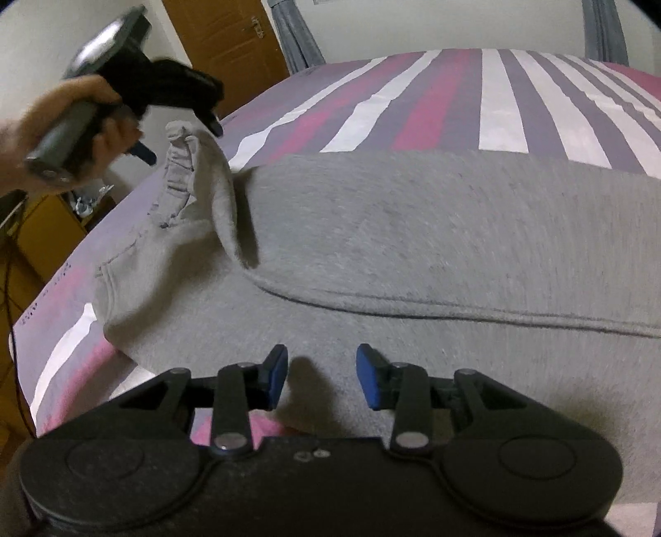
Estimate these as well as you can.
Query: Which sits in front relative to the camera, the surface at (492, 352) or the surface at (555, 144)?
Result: The surface at (492, 352)
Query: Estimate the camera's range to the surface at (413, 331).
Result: Roughly 152 mm
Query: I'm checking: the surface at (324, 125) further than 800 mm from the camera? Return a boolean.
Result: False
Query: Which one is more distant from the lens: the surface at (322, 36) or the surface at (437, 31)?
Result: The surface at (322, 36)
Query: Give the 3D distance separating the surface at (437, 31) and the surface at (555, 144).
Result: Roughly 1476 mm
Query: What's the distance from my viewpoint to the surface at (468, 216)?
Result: Roughly 198 mm
